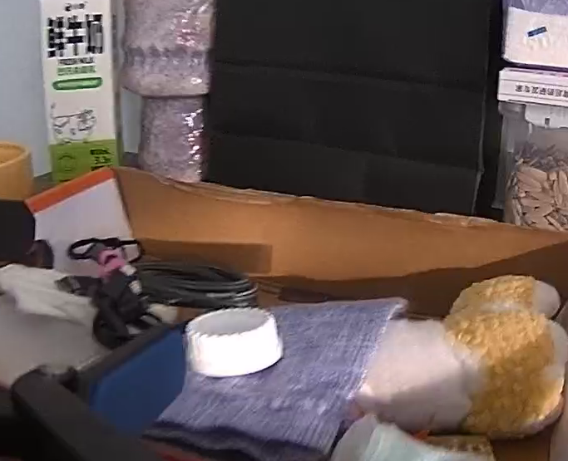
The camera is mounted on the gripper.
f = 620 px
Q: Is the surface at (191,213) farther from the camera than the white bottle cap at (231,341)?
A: yes
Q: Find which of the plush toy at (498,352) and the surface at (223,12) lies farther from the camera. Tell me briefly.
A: That's the surface at (223,12).
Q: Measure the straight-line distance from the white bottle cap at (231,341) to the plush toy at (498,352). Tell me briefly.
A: It's about 11.0 centimetres.
